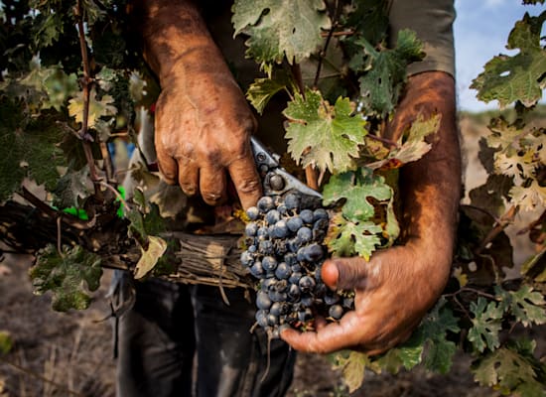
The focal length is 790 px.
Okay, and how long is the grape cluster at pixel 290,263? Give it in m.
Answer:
About 0.131 meters
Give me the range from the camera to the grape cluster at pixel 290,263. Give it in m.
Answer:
About 0.764 meters
